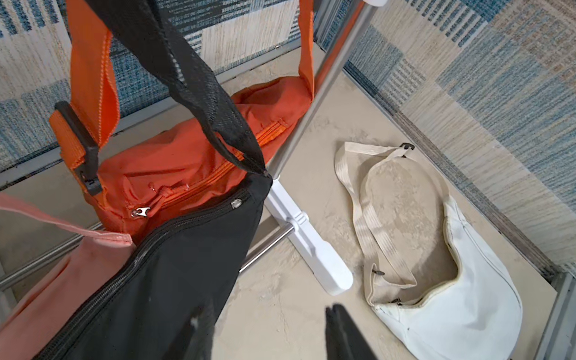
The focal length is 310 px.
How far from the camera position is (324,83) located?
0.321 meters

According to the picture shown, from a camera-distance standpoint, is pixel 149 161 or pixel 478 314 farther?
pixel 478 314

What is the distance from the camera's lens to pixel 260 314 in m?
0.469

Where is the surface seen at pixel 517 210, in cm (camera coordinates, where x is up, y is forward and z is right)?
(-5.4, 69.4, 48.3)

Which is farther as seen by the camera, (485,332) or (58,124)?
(485,332)

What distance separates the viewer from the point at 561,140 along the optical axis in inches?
22.27

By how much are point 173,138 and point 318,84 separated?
184mm

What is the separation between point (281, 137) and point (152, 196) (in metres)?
0.159

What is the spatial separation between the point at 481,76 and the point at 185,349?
2.269 ft

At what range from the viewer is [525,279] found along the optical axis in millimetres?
644

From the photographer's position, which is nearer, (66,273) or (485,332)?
(66,273)

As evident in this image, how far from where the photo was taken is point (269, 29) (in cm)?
64.8

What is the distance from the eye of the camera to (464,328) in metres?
0.540

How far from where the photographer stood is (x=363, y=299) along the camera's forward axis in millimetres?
529

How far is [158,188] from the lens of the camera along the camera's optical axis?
0.351 meters

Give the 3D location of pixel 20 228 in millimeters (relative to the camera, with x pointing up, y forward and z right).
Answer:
(-61, 413, -368)

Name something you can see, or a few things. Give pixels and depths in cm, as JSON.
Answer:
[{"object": "black bag", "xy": [149, 309], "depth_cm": 27.3}]

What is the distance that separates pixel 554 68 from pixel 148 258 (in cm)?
65.4
